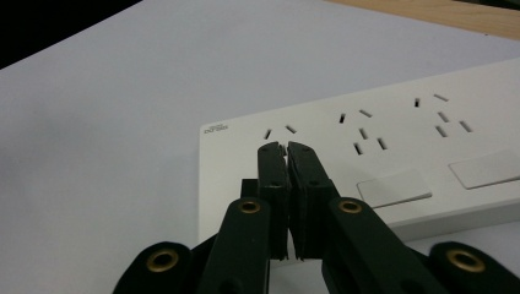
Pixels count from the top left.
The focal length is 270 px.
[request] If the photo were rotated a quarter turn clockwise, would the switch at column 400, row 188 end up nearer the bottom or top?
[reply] bottom
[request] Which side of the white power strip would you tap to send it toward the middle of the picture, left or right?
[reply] right
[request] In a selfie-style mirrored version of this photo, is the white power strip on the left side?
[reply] yes
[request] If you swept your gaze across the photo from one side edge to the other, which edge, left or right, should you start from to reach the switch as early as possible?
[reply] right
